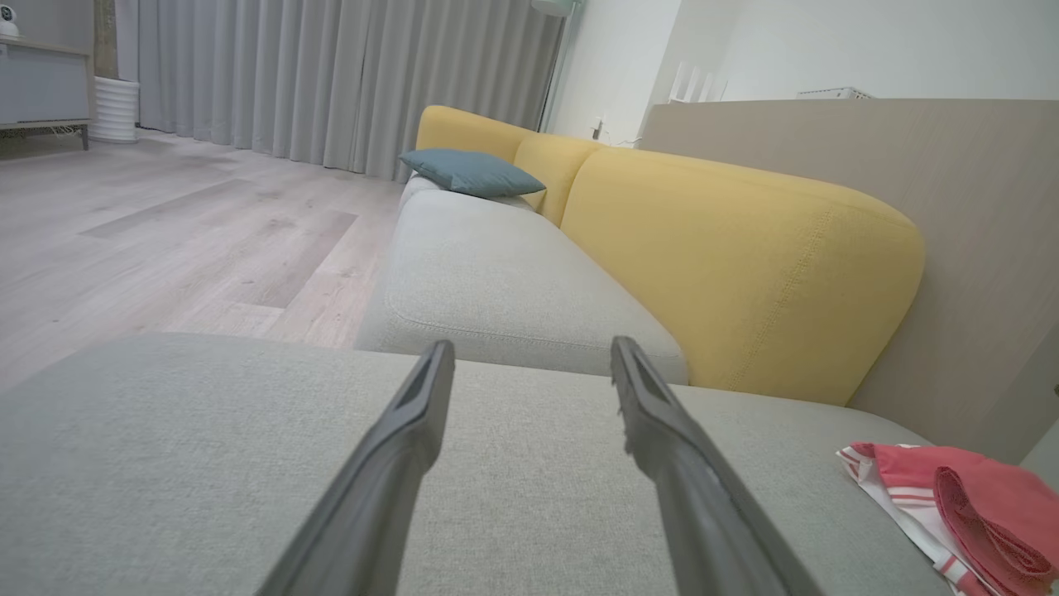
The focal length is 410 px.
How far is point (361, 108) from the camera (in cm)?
319.7
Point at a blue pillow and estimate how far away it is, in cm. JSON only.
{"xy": [468, 172], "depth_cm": 160.0}
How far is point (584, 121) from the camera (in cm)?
246.5
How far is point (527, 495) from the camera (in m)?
0.28
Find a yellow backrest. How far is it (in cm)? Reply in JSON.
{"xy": [766, 259], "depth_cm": 66.0}
